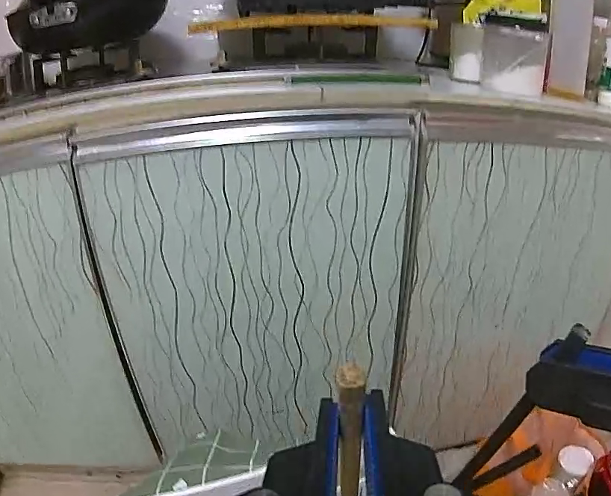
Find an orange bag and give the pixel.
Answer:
[556,477]

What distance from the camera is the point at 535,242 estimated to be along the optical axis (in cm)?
63.8

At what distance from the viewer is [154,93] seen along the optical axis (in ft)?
1.80

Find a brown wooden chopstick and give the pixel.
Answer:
[348,462]

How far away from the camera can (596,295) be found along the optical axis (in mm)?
706

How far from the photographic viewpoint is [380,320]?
689 millimetres

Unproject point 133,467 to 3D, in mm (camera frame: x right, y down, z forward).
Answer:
(-361, 431, 810)

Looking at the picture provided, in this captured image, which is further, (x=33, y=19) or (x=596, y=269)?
(x=596, y=269)

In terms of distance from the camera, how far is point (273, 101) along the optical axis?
21.00 inches

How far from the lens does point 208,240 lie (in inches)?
23.86

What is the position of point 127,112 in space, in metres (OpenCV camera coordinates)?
(-0.220, -0.170, 0.522)

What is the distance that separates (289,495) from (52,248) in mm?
617

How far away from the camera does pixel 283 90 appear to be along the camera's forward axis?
0.54 meters

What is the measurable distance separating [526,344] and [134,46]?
899 millimetres

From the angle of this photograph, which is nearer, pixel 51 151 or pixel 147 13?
pixel 51 151

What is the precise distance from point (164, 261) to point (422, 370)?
0.45 meters

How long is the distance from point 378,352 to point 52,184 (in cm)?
55.0

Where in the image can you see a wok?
(85, 10)

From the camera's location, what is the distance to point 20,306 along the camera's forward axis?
0.62 m

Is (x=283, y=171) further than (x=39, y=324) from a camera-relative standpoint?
No
